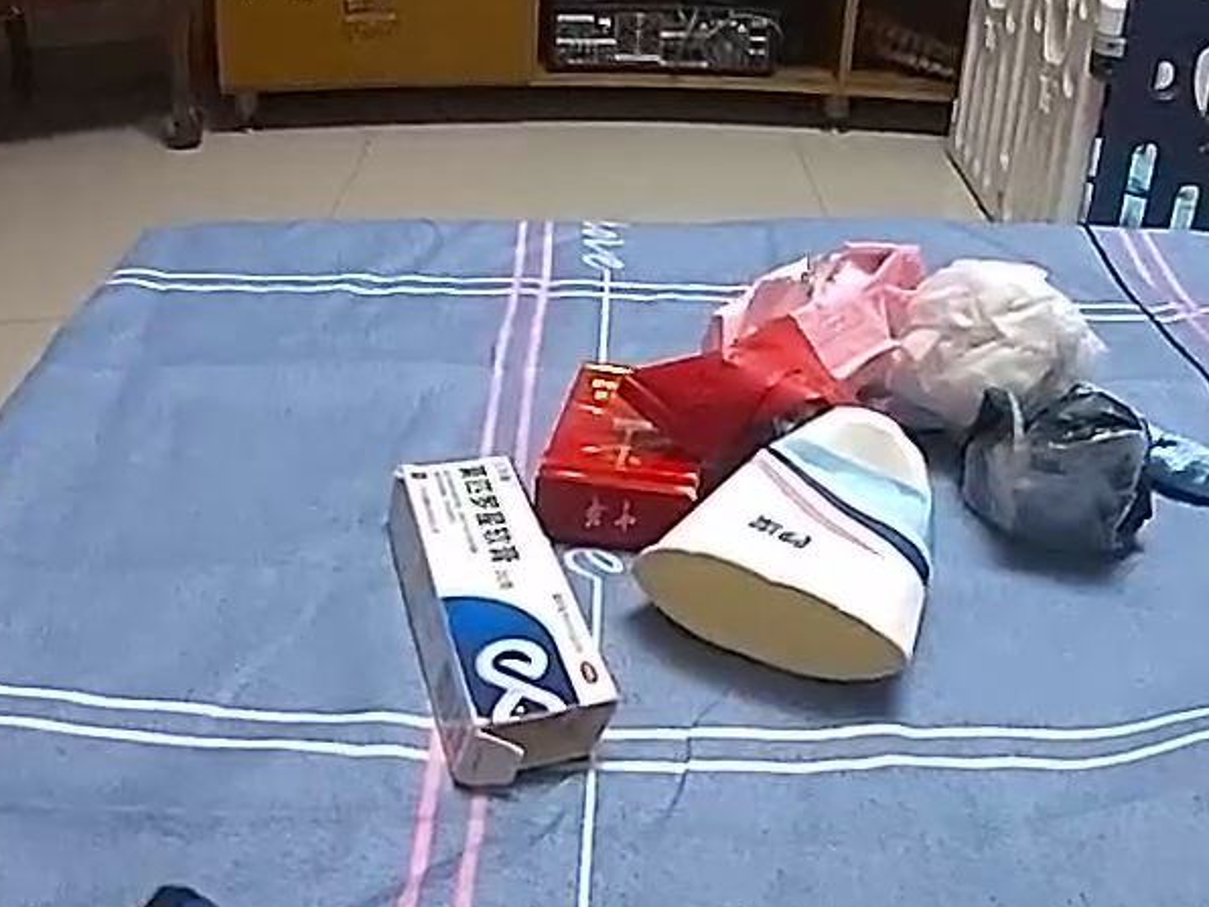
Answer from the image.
Query: For the white-and-blue box at <498, 619> to reach the location of the dark crumpled bag at <1059, 469>, what distances along the camera's left/right, up/down and forward/back are needed? Measure in millimetres.
Result: right by 187 millimetres, up by 50 millimetres and forward by 65 millimetres
Query: I need to know whether the tipped paper cup is too wide for fingers that open to 180 millimetres. Is it?
Result: nope
Query: What horizontal direction, left or right, takes the tipped paper cup to the white-and-blue box at <498, 619> in this picture?
Result: left
Query: For the white wad to reach the tipped paper cup, which vertical direction in the image does it need to move?
Result: down
Query: The tipped paper cup is the target. Which way does the white wad have to move in the image to reach it, right or left?
Result: left
Query: Which vertical direction in the frame gets the white wad over to the red packet?
Result: down
Query: With the dark crumpled bag at <1059, 469> as the goal, is the required motion of the red packet to the left or to the right in the image?
Result: right
